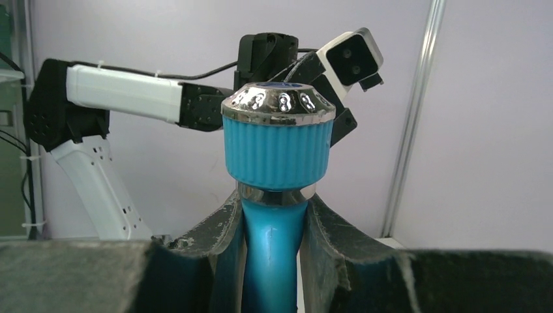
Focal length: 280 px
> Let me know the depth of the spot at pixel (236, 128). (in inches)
3.6
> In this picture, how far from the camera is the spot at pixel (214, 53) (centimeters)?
69.8
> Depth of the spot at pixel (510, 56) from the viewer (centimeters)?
64.8
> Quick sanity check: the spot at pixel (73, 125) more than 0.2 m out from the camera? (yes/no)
Yes.
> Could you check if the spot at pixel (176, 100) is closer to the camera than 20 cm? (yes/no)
No.
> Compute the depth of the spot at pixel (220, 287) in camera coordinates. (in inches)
2.5
